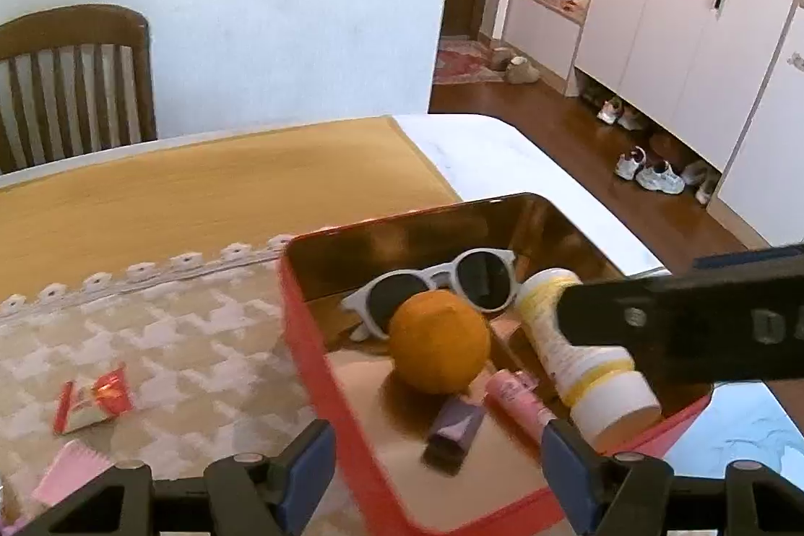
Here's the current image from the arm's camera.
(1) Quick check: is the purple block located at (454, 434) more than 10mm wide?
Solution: Yes
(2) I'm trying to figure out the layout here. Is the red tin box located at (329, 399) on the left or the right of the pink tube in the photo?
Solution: Left
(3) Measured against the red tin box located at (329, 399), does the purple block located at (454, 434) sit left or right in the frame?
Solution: Right
